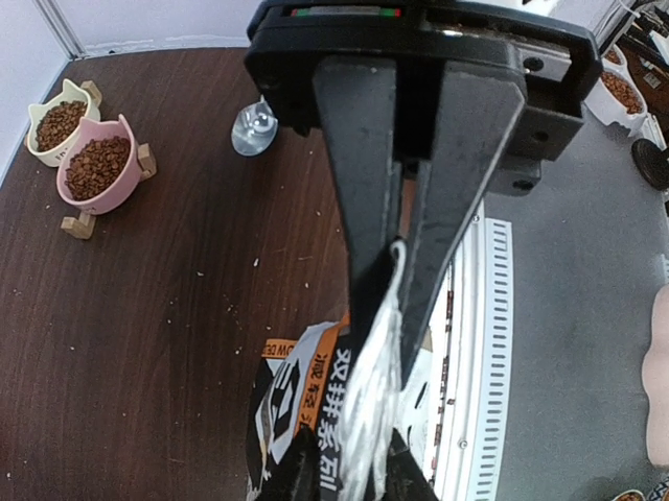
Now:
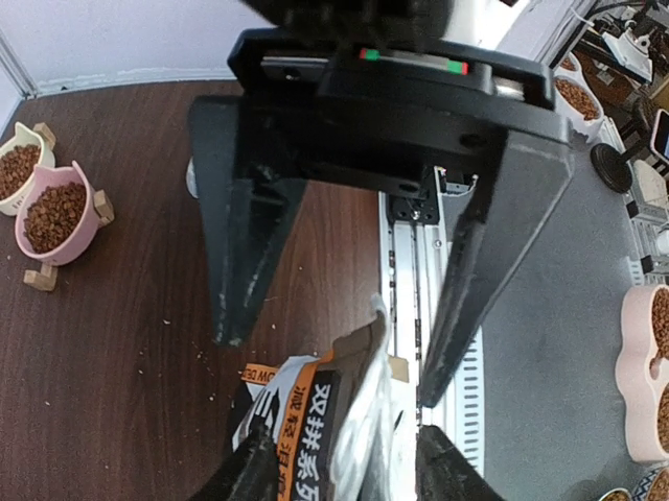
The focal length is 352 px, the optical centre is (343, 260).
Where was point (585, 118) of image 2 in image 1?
[628, 111]
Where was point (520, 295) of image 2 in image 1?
[553, 278]
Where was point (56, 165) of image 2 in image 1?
[102, 119]
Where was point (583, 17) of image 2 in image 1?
[630, 7]
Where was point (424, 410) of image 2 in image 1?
[449, 384]
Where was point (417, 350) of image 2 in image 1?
[448, 322]
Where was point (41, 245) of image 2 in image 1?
[81, 194]
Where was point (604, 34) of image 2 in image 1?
[652, 33]
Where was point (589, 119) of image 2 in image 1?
[632, 113]
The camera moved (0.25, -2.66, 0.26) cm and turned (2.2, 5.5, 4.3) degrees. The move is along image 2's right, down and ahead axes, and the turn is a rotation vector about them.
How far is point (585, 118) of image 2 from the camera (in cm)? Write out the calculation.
Match in image 1: (628, 111)
Lens distortion: too large to triangulate
Estimated depth ≈ 52.3 cm
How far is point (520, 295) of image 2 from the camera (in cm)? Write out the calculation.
Match in image 1: (553, 278)
Lens distortion: too large to triangulate
Estimated depth ≈ 43.1 cm
